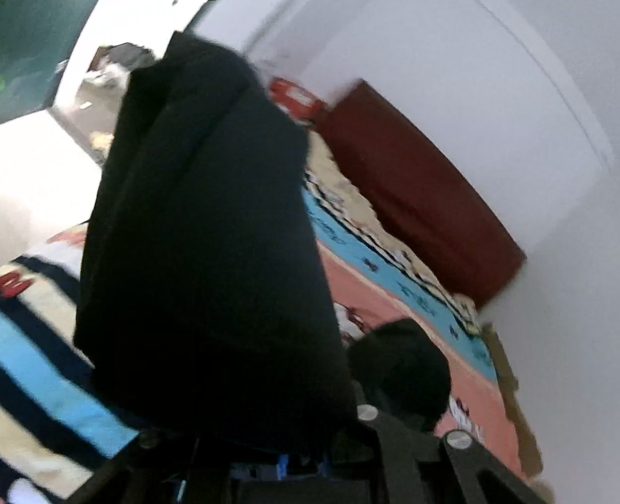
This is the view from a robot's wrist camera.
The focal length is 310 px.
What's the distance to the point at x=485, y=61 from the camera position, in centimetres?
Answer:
about 130.0 centimetres
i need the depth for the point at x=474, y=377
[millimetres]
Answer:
about 1102 millimetres
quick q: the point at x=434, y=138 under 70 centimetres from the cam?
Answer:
no
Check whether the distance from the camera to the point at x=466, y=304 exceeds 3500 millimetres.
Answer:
no
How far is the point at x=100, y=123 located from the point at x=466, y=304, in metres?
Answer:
about 2.494 metres
